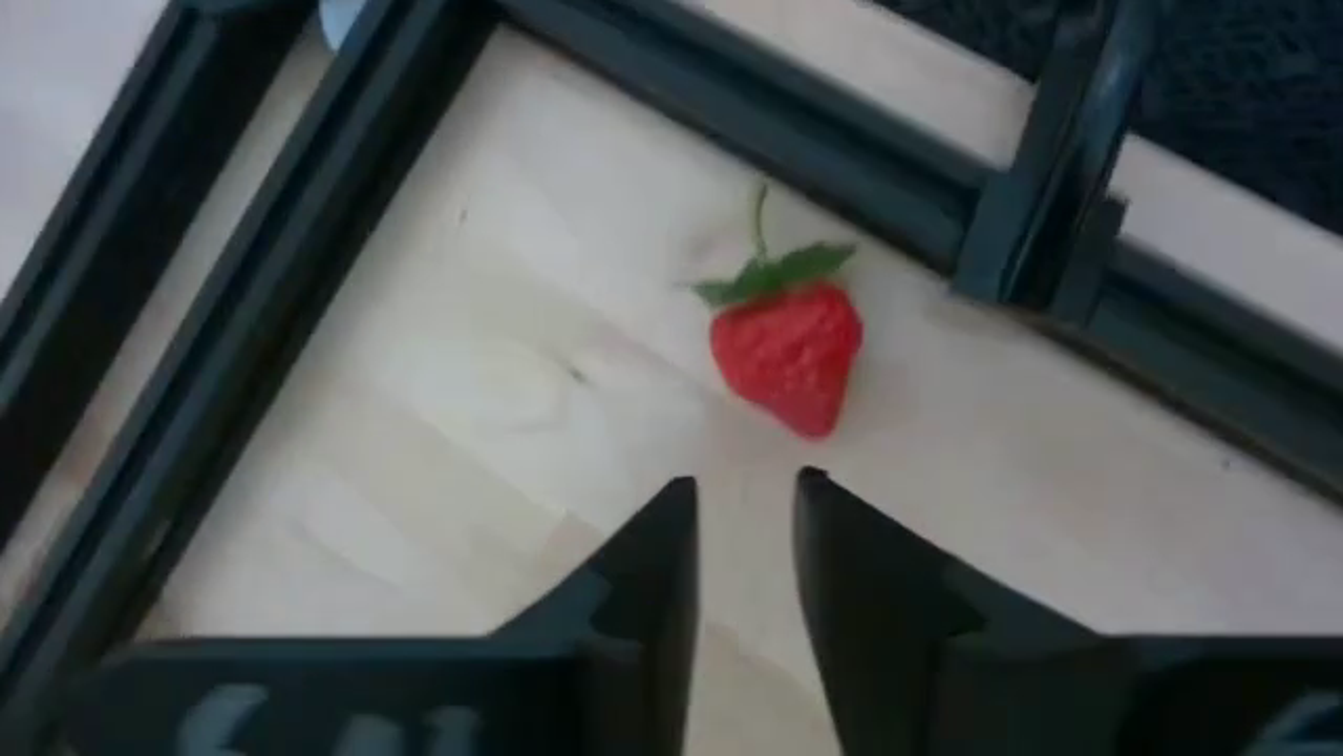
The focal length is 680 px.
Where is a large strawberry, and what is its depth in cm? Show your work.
Position in the image: (785, 334)
Endpoints: (740, 393), (838, 244)
Span in the image = √((838 − 740)² + (393 − 244)²) = 178 px
Real span ≈ 3.6 cm
Depth = focal length × real span ÷ span in the image = 680 × 3.6 ÷ 178 = 13.8 cm
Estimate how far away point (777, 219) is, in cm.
15.8
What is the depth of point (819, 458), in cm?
15.4
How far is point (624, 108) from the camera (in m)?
0.168
